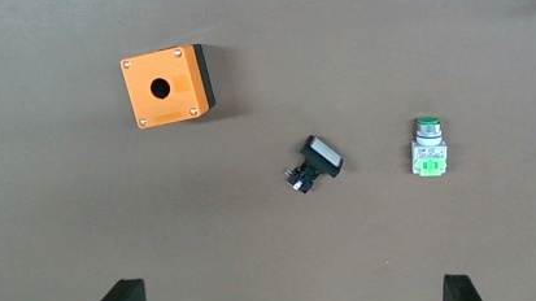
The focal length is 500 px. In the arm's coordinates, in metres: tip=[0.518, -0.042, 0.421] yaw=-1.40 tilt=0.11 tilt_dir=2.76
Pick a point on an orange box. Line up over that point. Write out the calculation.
Orange box: at (168, 81)
Going straight down, the gripper lands at: (343, 81)
Gap right in the image ≈ -0.182 m
Gap up in the image ≈ 0.012 m
Image right, in the arm's axes = (cos(yaw), sin(yaw)) = (cos(-1.40), sin(-1.40)) = (0.170, -0.985)
Image up, in the arm's axes = (-sin(yaw), cos(yaw)) = (0.985, 0.170)
Move = gap right × image right + gap up × image up = -0.182 × (0.170, -0.985) + 0.012 × (0.985, 0.170) = (-0.019, 0.181) m
Target = tip + move = (0.518, -0.042) + (-0.019, 0.181) = (0.499, 0.139) m
Distance to move = √((-0.019)² + 0.181²) = 0.182 m
Lined up already (within 0.02 m)? 0.182 ≥ 0.02, so no
